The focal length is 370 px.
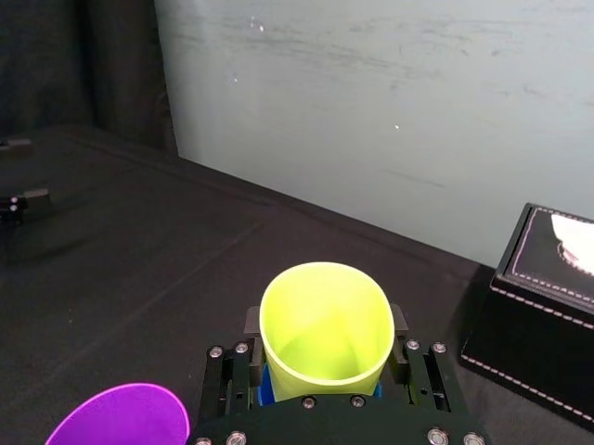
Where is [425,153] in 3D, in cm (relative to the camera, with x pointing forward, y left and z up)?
(64.7, -22.2, 13.3)

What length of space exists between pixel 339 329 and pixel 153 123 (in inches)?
32.42

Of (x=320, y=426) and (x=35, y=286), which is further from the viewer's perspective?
(x=35, y=286)

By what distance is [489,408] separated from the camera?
0.264m

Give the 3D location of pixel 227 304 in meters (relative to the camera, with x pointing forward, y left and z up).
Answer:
(0.346, 0.069, -0.072)

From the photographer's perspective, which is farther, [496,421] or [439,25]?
[439,25]

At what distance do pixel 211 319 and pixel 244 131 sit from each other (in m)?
0.648

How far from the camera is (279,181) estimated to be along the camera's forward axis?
0.895 m

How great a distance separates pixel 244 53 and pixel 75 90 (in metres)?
0.363

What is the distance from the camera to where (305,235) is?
17.41 inches

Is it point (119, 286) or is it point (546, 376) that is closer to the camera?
point (546, 376)

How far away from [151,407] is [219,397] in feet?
0.249

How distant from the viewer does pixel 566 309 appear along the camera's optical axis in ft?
0.729

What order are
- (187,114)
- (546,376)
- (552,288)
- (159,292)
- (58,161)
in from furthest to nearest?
(187,114) → (58,161) → (159,292) → (546,376) → (552,288)

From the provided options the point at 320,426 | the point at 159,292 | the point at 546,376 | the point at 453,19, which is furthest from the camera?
the point at 453,19

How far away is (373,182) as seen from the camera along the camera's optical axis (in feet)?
2.416

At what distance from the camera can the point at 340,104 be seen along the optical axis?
0.706 meters

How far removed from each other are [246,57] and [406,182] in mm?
440

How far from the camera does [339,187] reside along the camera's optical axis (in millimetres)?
795

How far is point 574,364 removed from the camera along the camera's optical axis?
0.235 m

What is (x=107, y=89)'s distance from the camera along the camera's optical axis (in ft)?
2.630

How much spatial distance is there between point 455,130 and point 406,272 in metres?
0.329

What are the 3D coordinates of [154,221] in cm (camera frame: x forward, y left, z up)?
(46.3, 18.5, 0.9)
